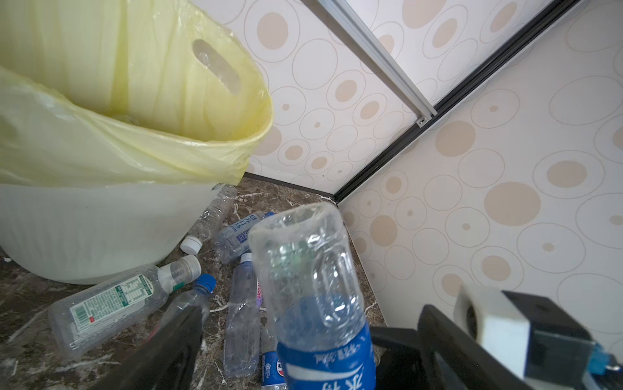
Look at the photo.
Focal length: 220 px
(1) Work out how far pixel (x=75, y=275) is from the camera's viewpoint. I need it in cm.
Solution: 27.1
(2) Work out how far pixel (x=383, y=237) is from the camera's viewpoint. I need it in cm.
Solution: 77.9
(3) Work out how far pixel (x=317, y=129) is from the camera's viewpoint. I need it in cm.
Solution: 63.0
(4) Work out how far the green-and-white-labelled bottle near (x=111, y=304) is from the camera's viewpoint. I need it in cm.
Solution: 25.8
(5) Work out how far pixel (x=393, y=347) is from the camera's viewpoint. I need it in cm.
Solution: 17.0
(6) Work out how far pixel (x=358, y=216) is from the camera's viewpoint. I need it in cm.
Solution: 86.6
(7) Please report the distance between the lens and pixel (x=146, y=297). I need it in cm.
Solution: 28.3
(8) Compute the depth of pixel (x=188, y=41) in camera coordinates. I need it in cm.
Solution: 30.9
